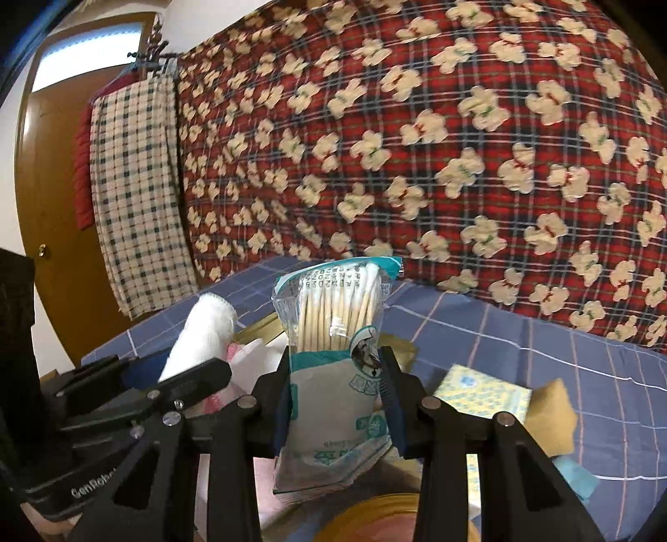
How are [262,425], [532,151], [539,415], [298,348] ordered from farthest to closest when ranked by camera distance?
1. [532,151]
2. [539,415]
3. [298,348]
4. [262,425]

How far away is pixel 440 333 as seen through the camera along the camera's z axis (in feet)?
1.156

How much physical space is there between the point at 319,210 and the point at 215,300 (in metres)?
0.407

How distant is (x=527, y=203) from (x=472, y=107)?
6.37 inches

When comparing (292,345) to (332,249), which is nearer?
(292,345)

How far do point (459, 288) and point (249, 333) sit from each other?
36.0cm

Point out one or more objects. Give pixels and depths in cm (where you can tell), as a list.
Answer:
- yellow-patterned tissue pack (480, 394): 18.6 cm
- yellow sponge (550, 413)
- round gold lid (375, 517)

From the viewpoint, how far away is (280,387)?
8.6 centimetres

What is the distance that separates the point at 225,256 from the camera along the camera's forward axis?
84.8 centimetres

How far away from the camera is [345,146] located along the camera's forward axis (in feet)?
1.355

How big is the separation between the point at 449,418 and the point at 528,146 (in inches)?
15.03

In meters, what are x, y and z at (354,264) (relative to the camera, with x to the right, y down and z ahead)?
(0.008, -0.010, 0.113)

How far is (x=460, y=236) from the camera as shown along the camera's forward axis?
14.93 inches

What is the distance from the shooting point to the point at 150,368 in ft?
0.406

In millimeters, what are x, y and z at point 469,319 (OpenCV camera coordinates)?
(214, 52, 371)

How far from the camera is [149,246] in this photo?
79.7cm

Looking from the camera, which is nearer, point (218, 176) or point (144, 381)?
point (144, 381)

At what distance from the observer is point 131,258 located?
767mm
